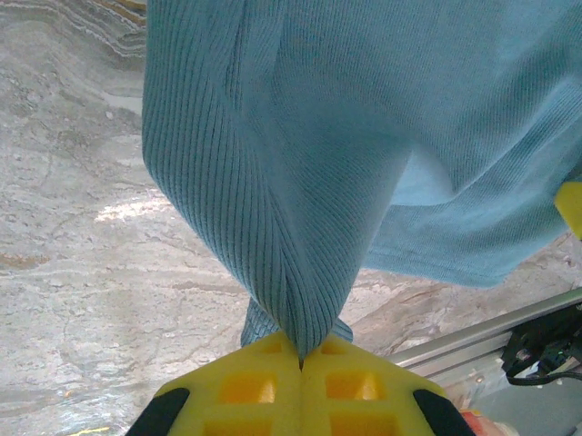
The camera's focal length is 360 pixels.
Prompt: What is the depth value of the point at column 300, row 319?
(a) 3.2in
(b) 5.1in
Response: (a)

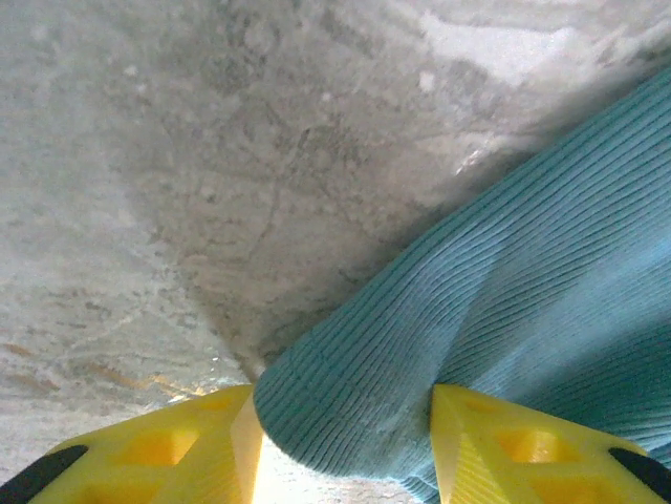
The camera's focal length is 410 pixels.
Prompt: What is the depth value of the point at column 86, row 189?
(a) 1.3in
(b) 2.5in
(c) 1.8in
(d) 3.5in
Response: (b)

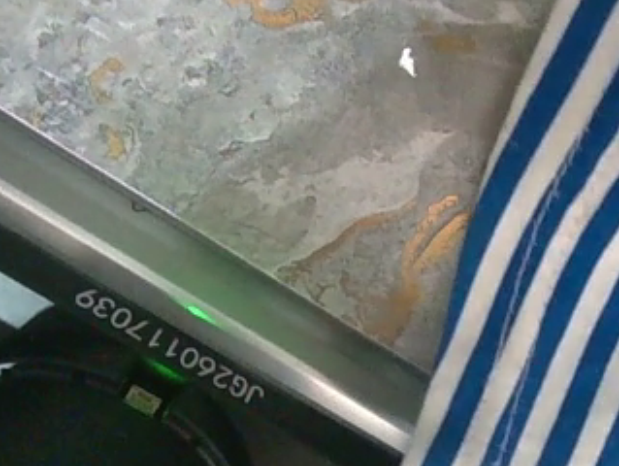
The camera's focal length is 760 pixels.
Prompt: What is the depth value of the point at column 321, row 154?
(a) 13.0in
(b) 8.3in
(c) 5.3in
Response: (c)

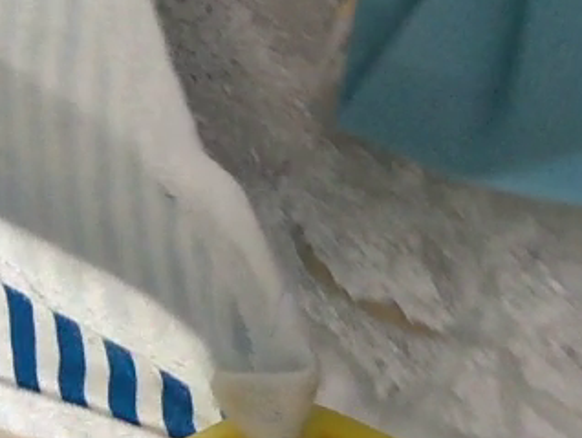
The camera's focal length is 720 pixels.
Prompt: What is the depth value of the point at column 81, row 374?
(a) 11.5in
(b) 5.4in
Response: (b)

